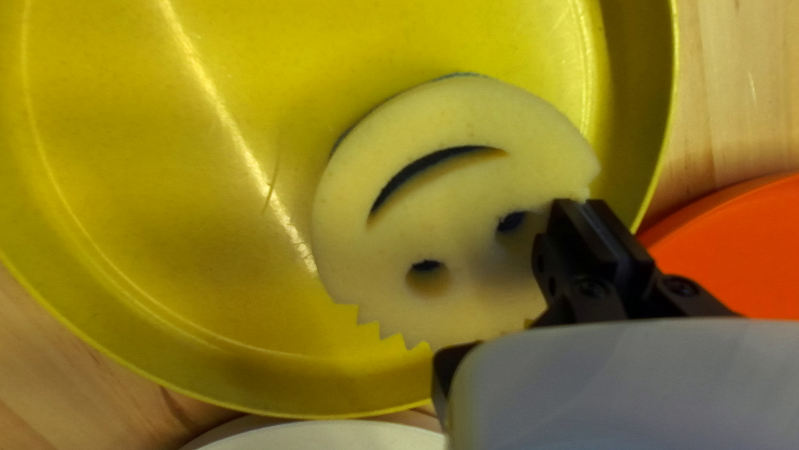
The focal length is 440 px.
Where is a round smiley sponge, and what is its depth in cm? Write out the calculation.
Pixel: (453, 164)
Opposite edges: (398, 332), (497, 80)
Apparent size = sqrt((497 - 398)^2 + (332 - 80)^2) = 271 px
Physical size: about 9.6 cm
Distance = focal length * physical size / apparent size = 440 * 9.6 / 271 = 15.6 cm
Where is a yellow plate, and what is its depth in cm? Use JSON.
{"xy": [181, 102], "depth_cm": 16.4}
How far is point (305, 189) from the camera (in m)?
0.183
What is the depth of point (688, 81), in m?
0.183
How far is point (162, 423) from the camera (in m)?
0.229
